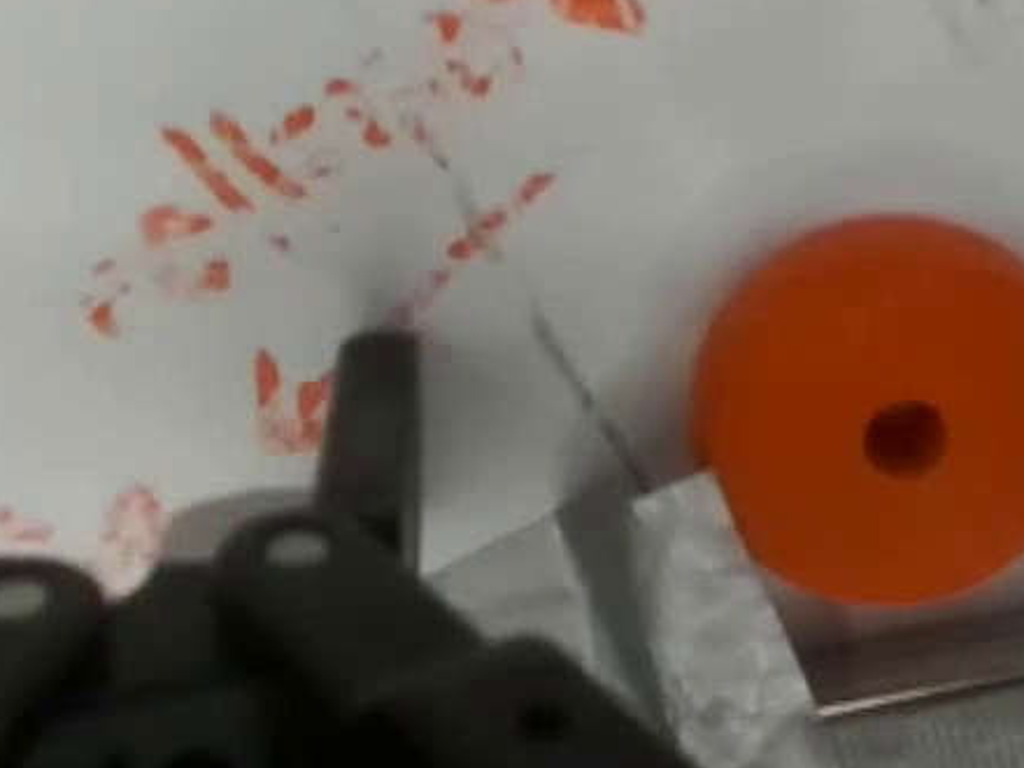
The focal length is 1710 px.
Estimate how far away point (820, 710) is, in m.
0.165
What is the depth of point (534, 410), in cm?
16.6
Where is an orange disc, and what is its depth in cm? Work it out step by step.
Location: (890, 389)
Edge pixels: (807, 235), (985, 575)
Apparent span = √((985 − 807)² + (575 − 235)²) = 384 px
Actual span ≈ 3.6 cm
Distance = focal length × actual span ÷ apparent span = 1710 × 3.6 ÷ 384 = 16.0 cm
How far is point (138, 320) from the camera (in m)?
0.163
